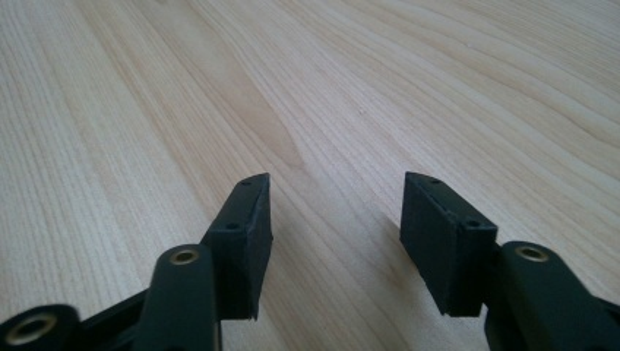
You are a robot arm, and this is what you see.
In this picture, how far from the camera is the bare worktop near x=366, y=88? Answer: approx. 14.5 centimetres
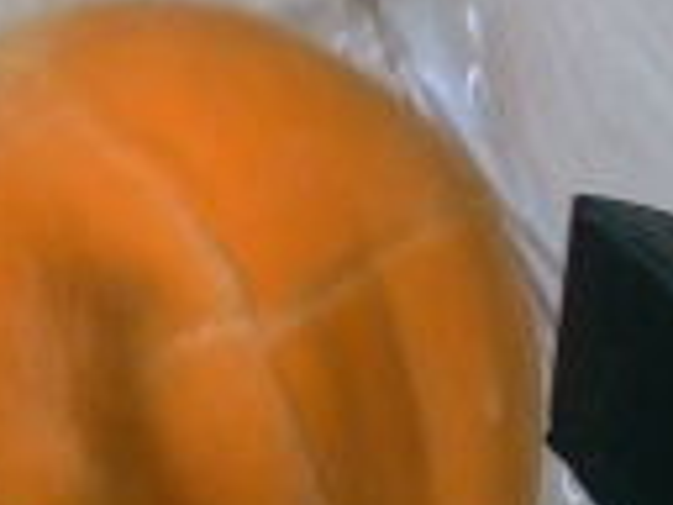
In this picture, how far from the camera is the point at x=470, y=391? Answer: approx. 14.3 centimetres
